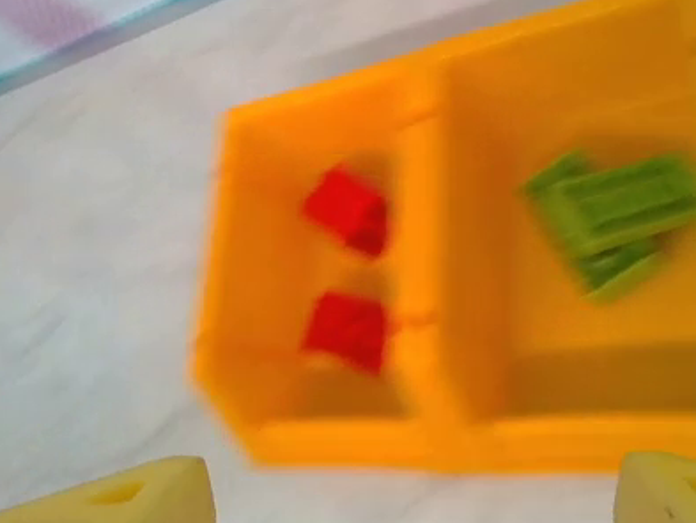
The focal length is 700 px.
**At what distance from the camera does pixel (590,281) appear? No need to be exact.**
0.29 m

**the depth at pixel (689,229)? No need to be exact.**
0.29 m

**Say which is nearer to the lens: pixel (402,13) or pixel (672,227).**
pixel (672,227)

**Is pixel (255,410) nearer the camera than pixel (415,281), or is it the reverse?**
pixel (415,281)

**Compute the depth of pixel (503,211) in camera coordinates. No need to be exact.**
0.33 m

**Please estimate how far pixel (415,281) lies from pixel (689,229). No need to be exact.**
0.12 m

